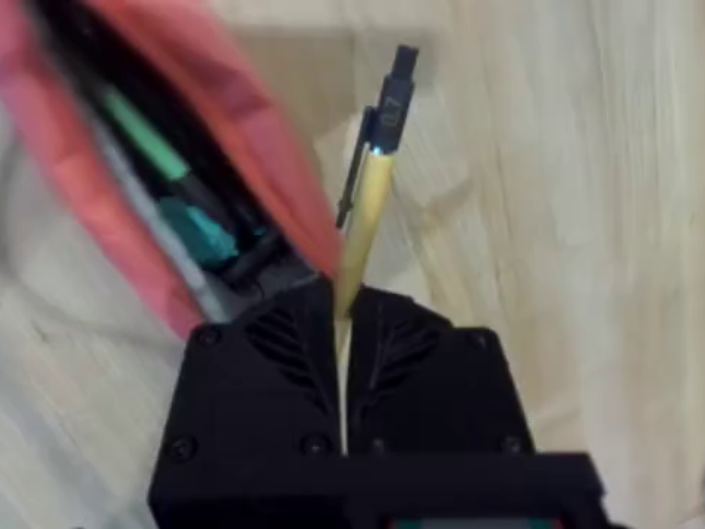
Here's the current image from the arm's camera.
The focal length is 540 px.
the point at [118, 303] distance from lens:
11.5 in
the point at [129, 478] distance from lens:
13.2 in
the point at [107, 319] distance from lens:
11.5 in
